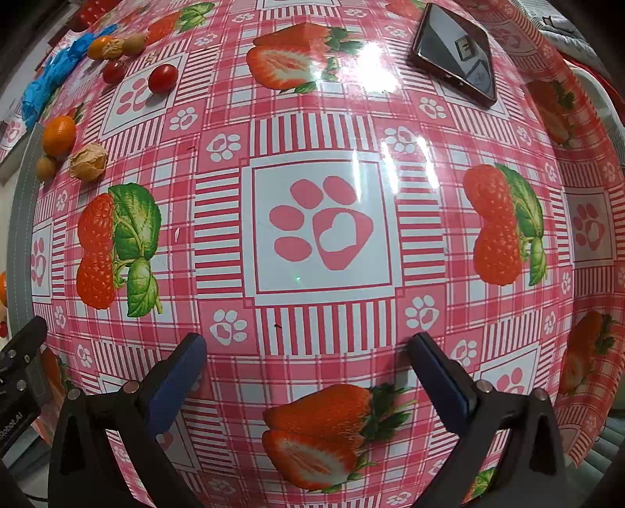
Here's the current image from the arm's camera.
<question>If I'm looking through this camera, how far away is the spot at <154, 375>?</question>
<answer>around 2.7 inches</answer>
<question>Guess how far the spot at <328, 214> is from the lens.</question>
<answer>around 4.4 inches</answer>
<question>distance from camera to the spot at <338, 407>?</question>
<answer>around 4.3 inches</answer>
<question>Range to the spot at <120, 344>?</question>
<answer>around 4.4 inches</answer>
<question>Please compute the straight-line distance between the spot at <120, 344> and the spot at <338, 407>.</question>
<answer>around 5.4 inches</answer>
